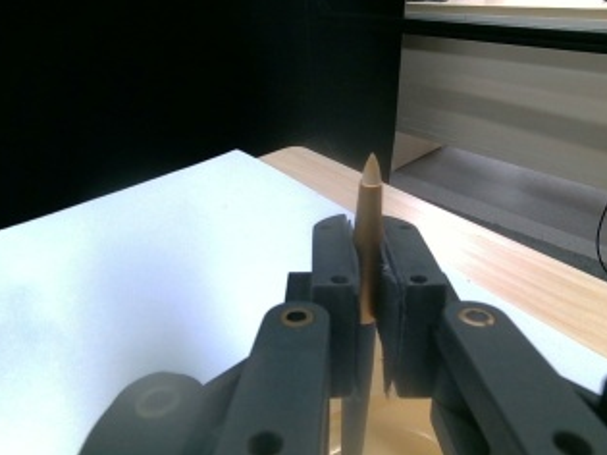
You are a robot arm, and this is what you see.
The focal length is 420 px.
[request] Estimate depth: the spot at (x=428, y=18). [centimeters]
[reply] 107.0 centimeters
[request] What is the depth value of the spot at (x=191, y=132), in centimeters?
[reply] 118.7 centimeters
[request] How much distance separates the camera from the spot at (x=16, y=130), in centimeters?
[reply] 93.5 centimeters
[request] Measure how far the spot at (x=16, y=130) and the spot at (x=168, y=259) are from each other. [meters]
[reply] 0.772 meters
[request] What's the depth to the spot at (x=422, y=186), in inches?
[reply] 71.3 inches
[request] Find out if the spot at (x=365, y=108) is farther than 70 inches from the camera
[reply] No
